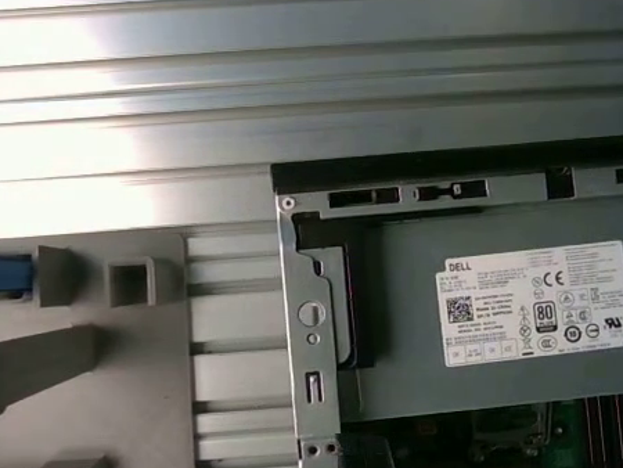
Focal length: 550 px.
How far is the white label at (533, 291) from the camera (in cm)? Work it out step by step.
Physical size ≈ 4.1 cm
Opposite edges: (529, 251), (540, 354)
Size in the image = √((540 - 529)² + (354 - 251)²) = 104 px
Distance from the camera = focal length · physical size / size in the image = 550 · 4.1 / 104 = 21.7 cm
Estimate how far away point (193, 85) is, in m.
0.38
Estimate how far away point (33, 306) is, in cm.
36.3
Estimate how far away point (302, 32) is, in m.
0.38
